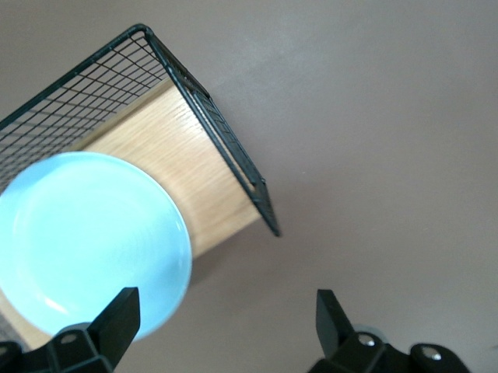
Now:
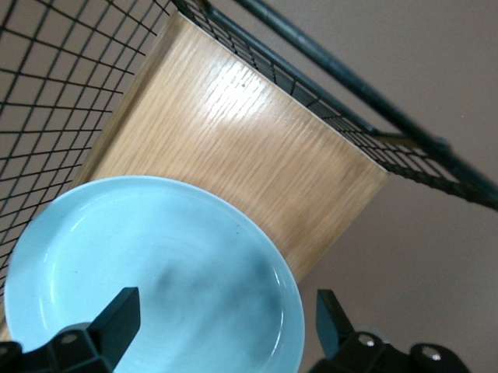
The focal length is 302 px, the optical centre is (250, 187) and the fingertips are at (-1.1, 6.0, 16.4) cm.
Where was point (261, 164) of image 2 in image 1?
[196, 178]
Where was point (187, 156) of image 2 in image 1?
[153, 157]
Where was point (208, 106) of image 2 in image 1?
[176, 133]
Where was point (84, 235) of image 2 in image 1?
[68, 180]
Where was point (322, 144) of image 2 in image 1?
[234, 180]
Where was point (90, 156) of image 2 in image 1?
[90, 134]
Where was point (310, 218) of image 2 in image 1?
[215, 220]
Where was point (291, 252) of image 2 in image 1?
[197, 236]
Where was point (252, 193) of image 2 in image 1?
[185, 193]
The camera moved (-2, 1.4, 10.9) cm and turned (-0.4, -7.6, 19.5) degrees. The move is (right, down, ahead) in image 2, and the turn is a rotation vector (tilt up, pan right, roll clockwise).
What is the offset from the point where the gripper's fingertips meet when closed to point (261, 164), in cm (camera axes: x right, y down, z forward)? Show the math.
In image 1: (196, 178)
Lens distortion: small
Corrected for the turn = (196, 178) rotated by (0.4, 7.6, -19.5) degrees = (236, 188)
Shift in x = 236 - 261 = -25 px
Pixels from centre = 236 - 250 = -14 px
Depth = (focal length · move right - pixels from centre · move ahead) / shift = (302 · (-2) - (-14) · 10.9) / (-25) = (-604 - (-152.6)) / (-25) = -451.4 / (-25) = 18.1 cm
Right of the camera = (x - centre x) · depth / focal length = (261 - 250) · 18.1 / 302 = 0.7 cm
Down from the camera = (y - centre y) · depth / focal length = (164 - 187) · 18.1 / 302 = -1.4 cm
Offset = (right, down, depth) - fingertips = (0.7, -1.4, 18.1) - (-1.1, 6.0, 16.4) = (1.8, -7.4, 1.7) cm
Is that point where the fingertips would close? no
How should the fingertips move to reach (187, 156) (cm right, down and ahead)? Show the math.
In image 1: (153, 157)
Lens distortion: small
Corrected for the turn = (153, 157) rotated by (0.4, 7.6, -19.5) degrees = (190, 182)
Shift in y = 182 - 156 = 26 px
Pixels from centre = 182 - 187 = -5 px
Depth = (focal length · move down - pixels from centre · move ahead) / shift = (302 · 1.4 - (-5) · 10.9) / 26 = (422.8 - (-54.5)) / 26 = 477.3 / 26 = 18.4 cm
Right of the camera = (x - centre x) · depth / focal length = (187 - 250) · 18.4 / 302 = -3.8 cm
Down from the camera = (y - centre y) · depth / focal length = (156 - 187) · 18.4 / 302 = -1.9 cm
Offset = (right, down, depth) - fingertips = (-3.8, -1.9, 18.4) - (-1.1, 6.0, 16.4) = (-2.7, -7.9, 2.0) cm
Is that point where the fingertips would close? no
